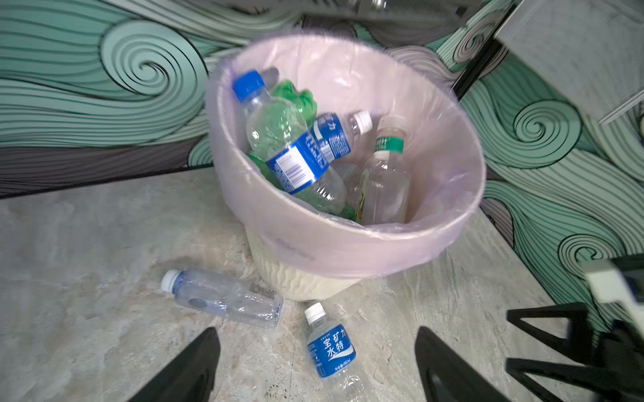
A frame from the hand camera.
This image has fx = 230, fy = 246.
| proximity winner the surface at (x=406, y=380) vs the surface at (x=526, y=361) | the surface at (x=526, y=361) |
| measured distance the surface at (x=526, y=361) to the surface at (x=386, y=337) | 0.213 m |
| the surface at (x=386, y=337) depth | 0.406 m |
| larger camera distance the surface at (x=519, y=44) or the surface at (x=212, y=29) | the surface at (x=519, y=44) |
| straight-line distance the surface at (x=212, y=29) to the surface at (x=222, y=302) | 0.390 m |
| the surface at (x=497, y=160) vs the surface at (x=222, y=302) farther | the surface at (x=497, y=160) |
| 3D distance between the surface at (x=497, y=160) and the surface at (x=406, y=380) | 0.583 m |
